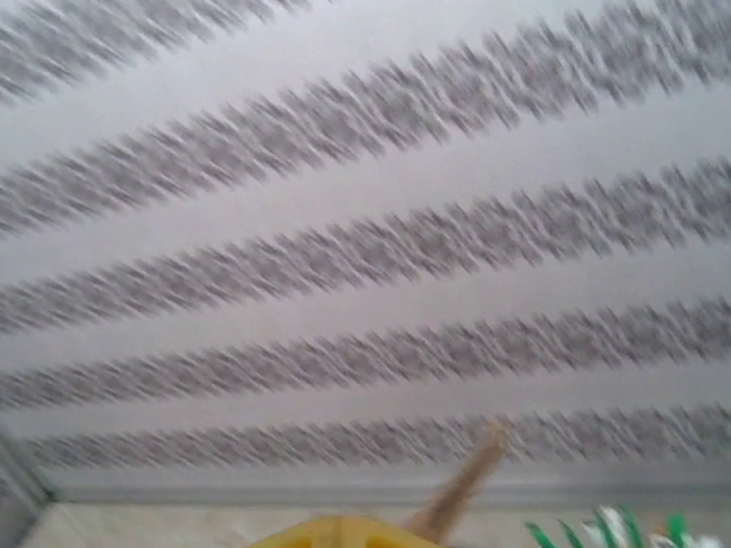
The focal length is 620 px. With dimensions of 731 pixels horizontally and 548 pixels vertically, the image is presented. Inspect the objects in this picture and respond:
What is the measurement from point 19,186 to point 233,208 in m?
0.254

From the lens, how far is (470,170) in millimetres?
552

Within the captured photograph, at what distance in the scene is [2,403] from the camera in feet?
2.955

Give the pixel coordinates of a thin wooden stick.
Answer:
(466, 481)

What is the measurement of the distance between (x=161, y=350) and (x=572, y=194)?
51.5 cm

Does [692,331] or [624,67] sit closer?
[624,67]

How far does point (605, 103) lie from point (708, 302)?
21.4 cm

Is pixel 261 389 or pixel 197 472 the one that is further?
pixel 197 472

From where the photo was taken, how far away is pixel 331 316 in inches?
26.56

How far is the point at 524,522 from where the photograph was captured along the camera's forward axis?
0.693 metres

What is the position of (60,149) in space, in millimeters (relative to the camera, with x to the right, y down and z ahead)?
(-317, -130, 630)

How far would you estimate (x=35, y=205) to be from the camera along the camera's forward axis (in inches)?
26.69

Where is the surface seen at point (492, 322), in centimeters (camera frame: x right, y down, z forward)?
(12.9, 5.0, 63.3)

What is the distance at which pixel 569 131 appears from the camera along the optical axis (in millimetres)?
515

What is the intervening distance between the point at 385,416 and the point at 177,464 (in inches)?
13.89

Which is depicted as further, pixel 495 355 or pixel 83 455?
pixel 83 455

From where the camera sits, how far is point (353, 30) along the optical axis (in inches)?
20.12

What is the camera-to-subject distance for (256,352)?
72.8 centimetres
